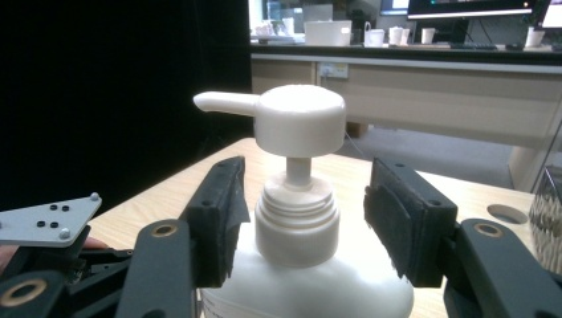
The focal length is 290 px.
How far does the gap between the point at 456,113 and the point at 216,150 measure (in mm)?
1307

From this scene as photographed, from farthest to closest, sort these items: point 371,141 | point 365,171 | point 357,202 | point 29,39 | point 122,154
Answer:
point 371,141 → point 122,154 → point 29,39 → point 365,171 → point 357,202

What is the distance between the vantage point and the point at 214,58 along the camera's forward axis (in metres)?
1.468

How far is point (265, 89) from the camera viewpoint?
1982mm

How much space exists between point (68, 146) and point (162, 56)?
1.871ft

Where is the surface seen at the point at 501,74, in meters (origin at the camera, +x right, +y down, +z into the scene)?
(1.022, -0.393, 1.315)

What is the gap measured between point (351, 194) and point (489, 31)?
1.887m

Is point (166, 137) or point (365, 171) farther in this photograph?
point (166, 137)

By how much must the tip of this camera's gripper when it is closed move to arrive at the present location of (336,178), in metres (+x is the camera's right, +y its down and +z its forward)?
(0.094, 0.025, 0.416)

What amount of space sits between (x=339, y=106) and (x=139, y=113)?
136.5 cm

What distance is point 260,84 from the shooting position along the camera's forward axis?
6.506ft

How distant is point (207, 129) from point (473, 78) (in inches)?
54.96

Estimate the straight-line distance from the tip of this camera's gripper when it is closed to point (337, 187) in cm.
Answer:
39.8

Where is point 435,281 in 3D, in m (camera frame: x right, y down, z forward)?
(0.041, 0.032, 0.075)

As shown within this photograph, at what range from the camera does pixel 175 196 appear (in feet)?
1.624

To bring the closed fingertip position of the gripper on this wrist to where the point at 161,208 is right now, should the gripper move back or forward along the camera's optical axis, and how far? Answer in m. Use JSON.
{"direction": "forward", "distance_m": 0.354}

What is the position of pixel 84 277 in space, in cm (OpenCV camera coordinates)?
(-15.9, 9.5, 23.1)

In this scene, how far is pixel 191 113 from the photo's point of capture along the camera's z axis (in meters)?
1.564

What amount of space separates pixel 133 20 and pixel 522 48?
1.821 meters

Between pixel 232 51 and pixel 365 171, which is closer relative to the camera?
pixel 365 171

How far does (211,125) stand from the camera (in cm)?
164.1

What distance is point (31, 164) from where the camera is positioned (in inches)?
36.99

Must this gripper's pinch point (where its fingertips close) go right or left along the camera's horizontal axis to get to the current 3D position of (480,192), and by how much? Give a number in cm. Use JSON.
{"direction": "right", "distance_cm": 31.4}

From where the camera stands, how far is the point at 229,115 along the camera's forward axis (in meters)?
1.593

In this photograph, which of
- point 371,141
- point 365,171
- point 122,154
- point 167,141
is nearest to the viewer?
point 365,171

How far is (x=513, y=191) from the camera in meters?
0.455

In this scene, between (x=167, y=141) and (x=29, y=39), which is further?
(x=167, y=141)
